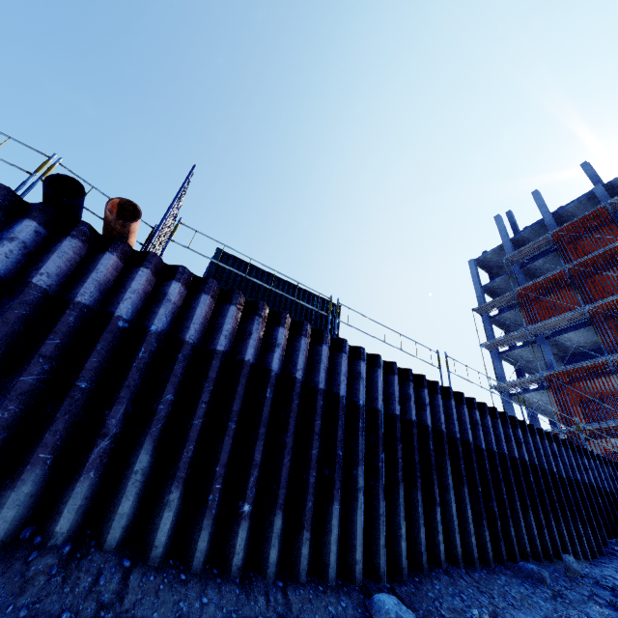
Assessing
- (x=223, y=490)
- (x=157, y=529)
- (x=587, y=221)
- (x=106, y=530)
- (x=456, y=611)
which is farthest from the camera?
(x=587, y=221)

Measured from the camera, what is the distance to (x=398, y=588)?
4801 millimetres

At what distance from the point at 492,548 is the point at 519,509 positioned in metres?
1.49

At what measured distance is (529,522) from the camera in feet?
24.6

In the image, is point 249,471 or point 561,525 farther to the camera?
point 561,525

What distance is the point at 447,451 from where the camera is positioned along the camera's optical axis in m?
6.91

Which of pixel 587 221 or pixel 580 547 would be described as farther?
pixel 587 221

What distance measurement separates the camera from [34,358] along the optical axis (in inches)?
143

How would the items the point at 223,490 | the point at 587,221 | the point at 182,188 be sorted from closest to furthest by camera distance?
the point at 223,490
the point at 182,188
the point at 587,221

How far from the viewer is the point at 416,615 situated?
4371 millimetres

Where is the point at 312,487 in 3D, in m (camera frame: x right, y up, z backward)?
(0.05, -2.79, -4.84)

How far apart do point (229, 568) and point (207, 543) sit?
426 millimetres

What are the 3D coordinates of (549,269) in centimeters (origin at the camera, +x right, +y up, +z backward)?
(2345, 381, -3008)

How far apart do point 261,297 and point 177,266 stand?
7.19m

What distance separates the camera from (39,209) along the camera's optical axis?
4.38 metres

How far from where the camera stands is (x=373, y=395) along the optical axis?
21.3ft

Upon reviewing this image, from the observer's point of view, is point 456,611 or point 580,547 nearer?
point 456,611

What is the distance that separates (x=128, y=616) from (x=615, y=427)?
25969 millimetres

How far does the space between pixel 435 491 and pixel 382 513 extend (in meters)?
1.53

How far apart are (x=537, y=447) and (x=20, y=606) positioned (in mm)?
11492

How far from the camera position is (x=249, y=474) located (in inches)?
174

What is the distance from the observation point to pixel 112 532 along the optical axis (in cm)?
338

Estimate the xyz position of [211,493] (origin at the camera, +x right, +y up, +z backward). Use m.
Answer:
(-1.27, -2.42, -4.05)
